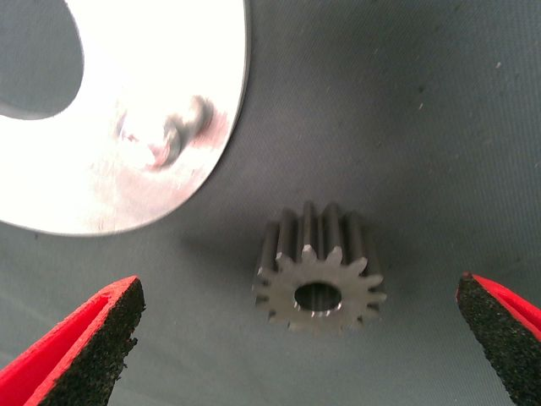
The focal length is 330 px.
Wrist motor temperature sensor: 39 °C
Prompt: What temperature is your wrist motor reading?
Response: My wrist motor is reading 39 °C.

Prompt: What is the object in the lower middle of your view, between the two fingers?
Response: It's a small metal gear with a round hole through its centre.

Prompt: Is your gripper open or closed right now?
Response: Open

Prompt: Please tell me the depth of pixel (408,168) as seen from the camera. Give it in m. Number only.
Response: 0.103

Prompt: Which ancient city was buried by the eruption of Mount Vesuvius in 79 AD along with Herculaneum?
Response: Pompeii was buried along with Herculaneum in that eruption.

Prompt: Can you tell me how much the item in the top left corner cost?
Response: I can't tell its price from a photo.

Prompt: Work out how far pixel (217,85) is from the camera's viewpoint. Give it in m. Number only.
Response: 0.089

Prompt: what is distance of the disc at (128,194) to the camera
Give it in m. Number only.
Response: 0.110

